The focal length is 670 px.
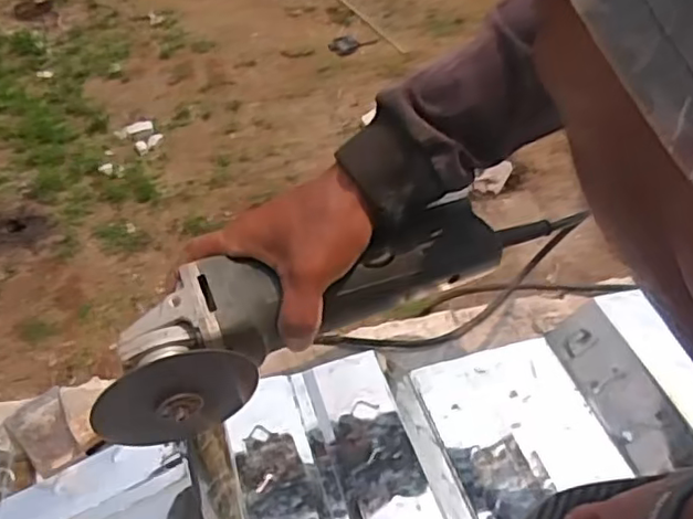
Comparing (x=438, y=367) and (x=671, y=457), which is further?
(x=438, y=367)

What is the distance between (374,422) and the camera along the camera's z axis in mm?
532

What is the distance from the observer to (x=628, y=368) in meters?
0.578

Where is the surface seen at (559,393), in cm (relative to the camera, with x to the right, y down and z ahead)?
(18.8, 12.1, 63.0)

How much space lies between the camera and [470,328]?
648mm

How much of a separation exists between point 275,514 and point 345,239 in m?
0.215

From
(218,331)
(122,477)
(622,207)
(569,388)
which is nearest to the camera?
(622,207)

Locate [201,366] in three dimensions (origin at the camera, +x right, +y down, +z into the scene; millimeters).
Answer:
(-84, 61, 375)

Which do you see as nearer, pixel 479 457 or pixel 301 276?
pixel 301 276

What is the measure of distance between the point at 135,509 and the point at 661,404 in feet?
1.324

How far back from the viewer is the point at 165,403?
1.279 ft

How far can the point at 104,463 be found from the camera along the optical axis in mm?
446

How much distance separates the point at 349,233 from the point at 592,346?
302 millimetres

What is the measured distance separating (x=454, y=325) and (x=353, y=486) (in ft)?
0.696

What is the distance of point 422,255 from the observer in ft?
1.453

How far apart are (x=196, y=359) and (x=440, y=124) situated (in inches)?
7.67

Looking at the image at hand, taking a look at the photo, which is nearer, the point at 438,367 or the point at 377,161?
the point at 377,161

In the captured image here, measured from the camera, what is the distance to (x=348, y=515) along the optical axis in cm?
48.4

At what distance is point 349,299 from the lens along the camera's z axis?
43.3cm

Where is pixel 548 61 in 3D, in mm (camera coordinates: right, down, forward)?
(70, -70, 249)

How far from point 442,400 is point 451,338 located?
0.067 metres

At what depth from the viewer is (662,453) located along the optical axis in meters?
0.545

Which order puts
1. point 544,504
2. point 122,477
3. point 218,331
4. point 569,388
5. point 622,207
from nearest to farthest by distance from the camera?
1. point 622,207
2. point 218,331
3. point 122,477
4. point 544,504
5. point 569,388
